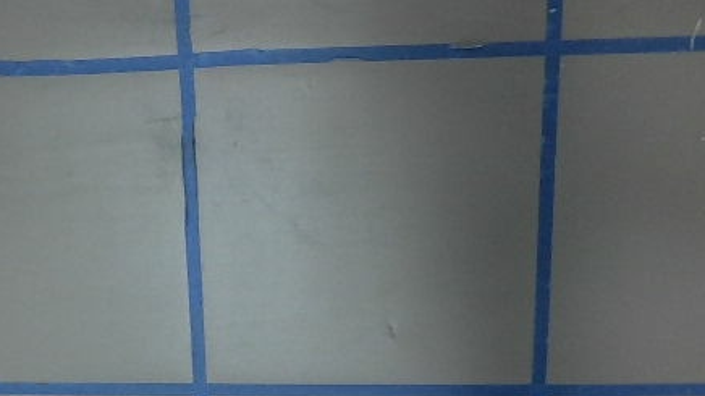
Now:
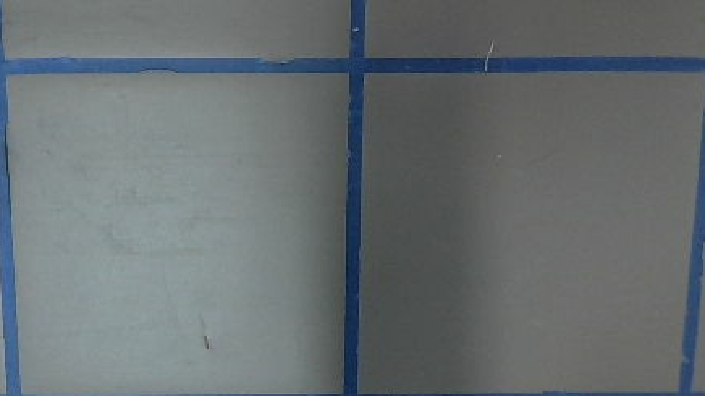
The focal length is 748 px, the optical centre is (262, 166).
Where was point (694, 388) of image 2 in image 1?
out of view
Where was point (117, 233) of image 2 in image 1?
[303, 224]
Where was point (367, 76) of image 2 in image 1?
[564, 59]
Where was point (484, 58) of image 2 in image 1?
[690, 36]
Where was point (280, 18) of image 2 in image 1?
[473, 2]
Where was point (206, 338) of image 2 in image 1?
[391, 328]
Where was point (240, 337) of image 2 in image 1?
[426, 326]
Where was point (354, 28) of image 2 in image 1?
[551, 9]
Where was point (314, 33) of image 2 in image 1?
[508, 16]
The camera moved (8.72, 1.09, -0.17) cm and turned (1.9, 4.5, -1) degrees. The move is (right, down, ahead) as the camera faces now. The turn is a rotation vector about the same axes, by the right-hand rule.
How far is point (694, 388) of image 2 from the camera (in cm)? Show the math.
Same point in image 1: out of view, so can't triangulate
Estimated depth ≈ 53.3 cm
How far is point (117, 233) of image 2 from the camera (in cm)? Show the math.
Same point in image 1: (303, 224)
Lens distortion: small
Without the rotation = (303, 224) rotated by (-1.9, -4.5, 1) degrees = (243, 249)
Disparity in x = 243 − 117 = 126 px
Pixels from centre = 243 − 262 = -19 px
Depth = (focal length × move right − pixels from centre × move ahead) / disparity = (748 × 8.72 − (-19) × (-0.17)) / 126 = (6522.56 − 3.23) / 126 = 6519.33 / 126 = 51.7 cm
